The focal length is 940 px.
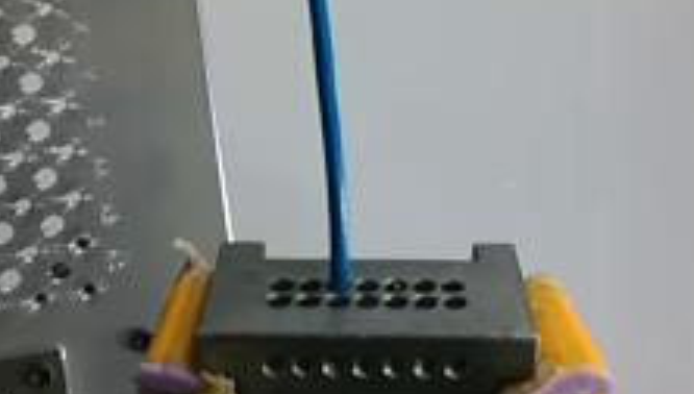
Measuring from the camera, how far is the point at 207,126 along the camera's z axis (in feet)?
1.357

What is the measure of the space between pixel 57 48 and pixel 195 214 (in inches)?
3.58

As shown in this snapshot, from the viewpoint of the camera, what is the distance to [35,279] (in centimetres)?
39.9

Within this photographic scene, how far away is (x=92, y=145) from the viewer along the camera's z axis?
401 millimetres

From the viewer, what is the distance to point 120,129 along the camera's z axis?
1.323 feet

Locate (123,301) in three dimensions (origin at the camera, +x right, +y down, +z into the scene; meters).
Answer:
(-0.096, 0.045, 0.409)

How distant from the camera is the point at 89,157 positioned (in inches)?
15.78

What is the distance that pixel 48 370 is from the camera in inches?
15.63

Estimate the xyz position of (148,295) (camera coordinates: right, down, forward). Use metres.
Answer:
(-0.086, 0.043, 0.412)

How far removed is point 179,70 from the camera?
408 millimetres

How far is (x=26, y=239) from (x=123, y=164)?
1.97 inches

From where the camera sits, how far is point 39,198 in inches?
15.61

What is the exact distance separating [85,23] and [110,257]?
10.0 centimetres
